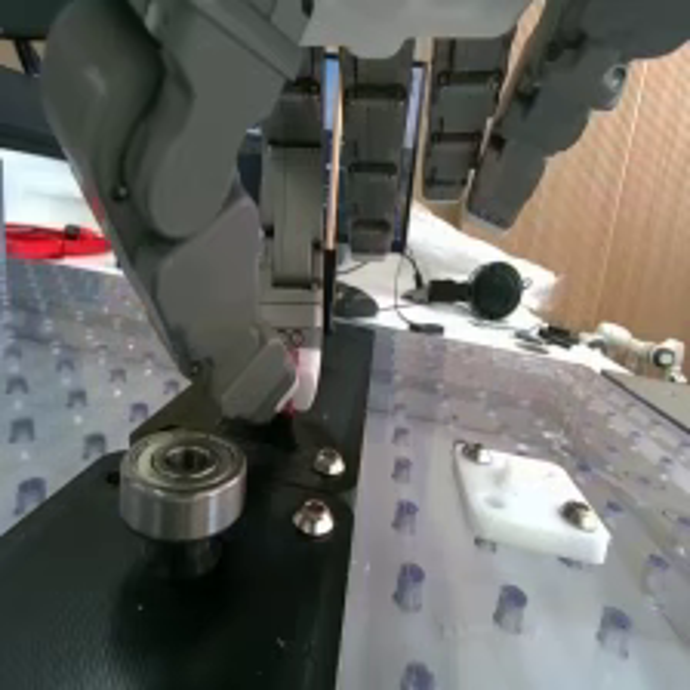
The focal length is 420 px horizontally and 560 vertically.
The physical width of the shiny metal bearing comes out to 2.2 cm.
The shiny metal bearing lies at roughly 7.5 cm from the camera.
